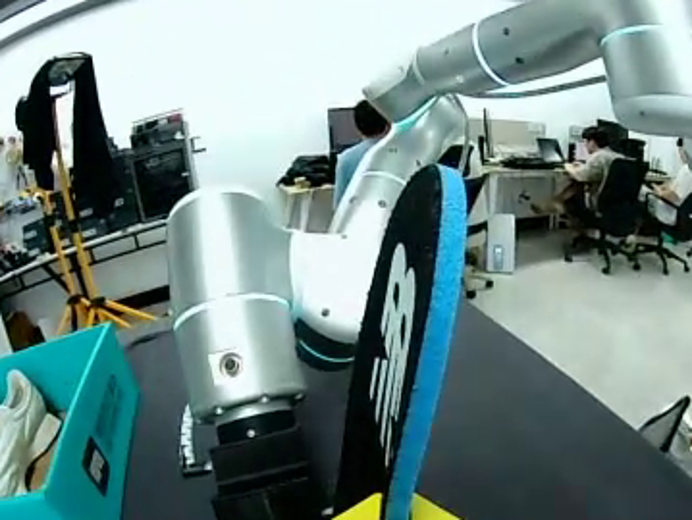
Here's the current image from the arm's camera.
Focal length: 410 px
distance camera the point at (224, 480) 0.24 m
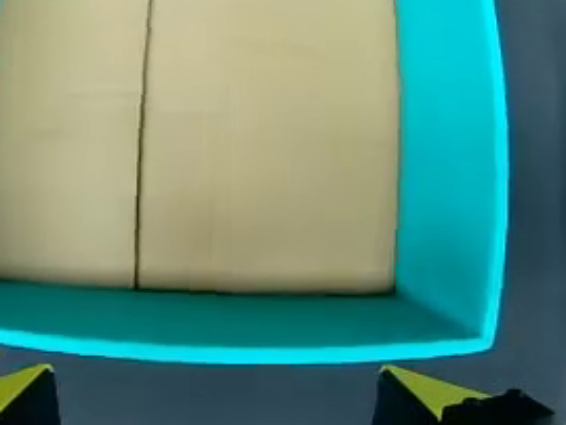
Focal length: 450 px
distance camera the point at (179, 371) 0.34 m
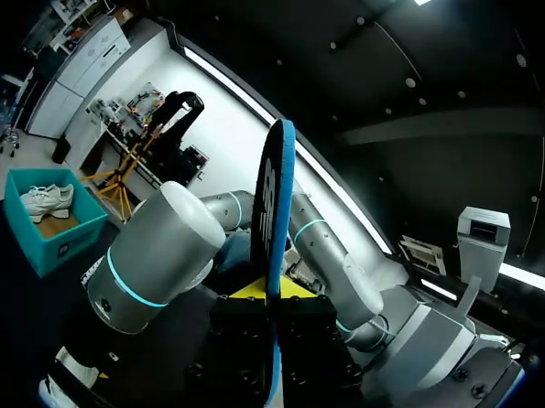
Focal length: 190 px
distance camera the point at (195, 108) 2.01 m
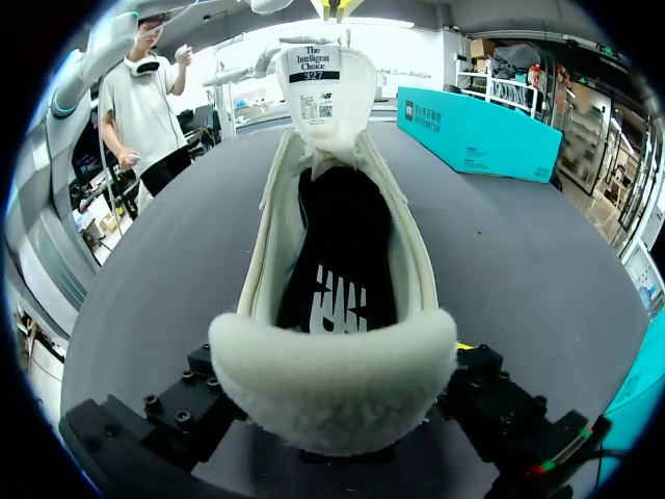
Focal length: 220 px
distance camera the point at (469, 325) 0.14 m
